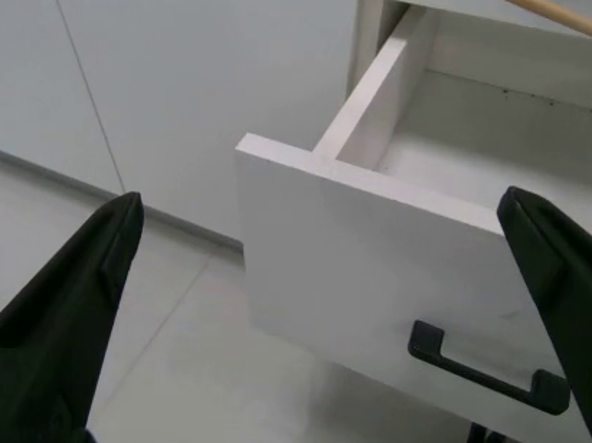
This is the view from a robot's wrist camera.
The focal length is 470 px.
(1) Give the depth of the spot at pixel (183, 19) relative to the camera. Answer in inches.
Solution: That's 20.5 inches.
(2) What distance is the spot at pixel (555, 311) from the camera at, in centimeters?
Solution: The spot at pixel (555, 311) sits about 10.7 centimeters away.
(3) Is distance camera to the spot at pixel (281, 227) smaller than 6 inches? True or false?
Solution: false
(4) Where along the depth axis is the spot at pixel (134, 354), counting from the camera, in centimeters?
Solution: 71.8 centimeters.
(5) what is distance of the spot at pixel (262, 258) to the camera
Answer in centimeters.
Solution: The camera is 34.5 centimeters from the spot at pixel (262, 258).
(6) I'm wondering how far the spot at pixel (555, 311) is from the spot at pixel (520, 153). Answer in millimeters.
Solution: About 490 millimeters, straight-line.
